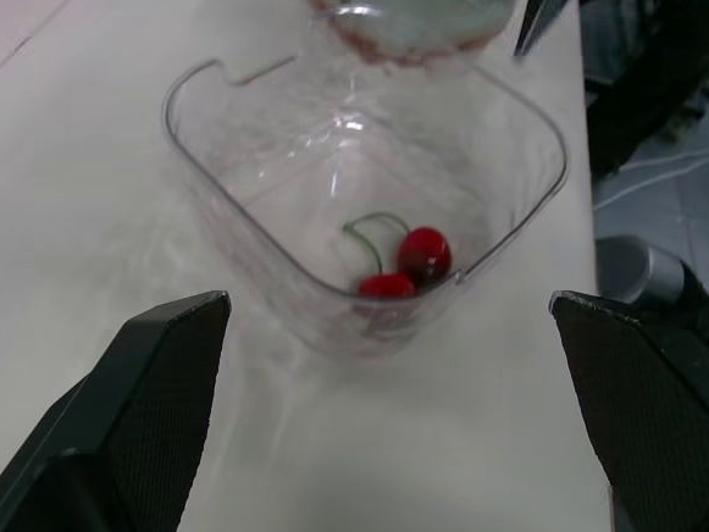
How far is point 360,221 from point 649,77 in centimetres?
93.8

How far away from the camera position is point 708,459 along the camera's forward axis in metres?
0.06

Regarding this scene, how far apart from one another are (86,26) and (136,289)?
22.8 cm

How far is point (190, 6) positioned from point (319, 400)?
31.8cm

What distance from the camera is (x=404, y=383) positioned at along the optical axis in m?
0.23

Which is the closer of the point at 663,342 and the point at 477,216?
the point at 663,342

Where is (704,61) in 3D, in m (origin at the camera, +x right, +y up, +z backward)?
(0.640, 0.374, -0.883)

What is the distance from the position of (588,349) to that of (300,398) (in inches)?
5.99

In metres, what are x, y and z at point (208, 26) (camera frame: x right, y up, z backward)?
(-0.108, 0.177, -0.354)

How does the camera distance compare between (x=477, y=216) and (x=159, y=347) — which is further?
(x=477, y=216)

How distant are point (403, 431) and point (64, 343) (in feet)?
0.52

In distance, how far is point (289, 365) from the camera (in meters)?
0.22

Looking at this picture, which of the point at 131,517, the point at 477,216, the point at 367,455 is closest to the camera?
the point at 131,517

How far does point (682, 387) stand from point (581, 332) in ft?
0.08

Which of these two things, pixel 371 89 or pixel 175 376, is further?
pixel 371 89

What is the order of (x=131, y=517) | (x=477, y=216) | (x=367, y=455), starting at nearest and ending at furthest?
(x=131, y=517) < (x=367, y=455) < (x=477, y=216)

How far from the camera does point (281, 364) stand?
0.22m

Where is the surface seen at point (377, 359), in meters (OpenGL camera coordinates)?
(0.011, -0.045, -0.230)

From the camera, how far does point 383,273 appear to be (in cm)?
25.6

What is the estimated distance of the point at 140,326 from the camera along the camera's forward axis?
73 mm

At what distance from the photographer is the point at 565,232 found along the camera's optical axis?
0.948 ft

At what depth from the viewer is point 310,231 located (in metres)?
0.27

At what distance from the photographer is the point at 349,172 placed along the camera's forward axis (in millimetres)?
293
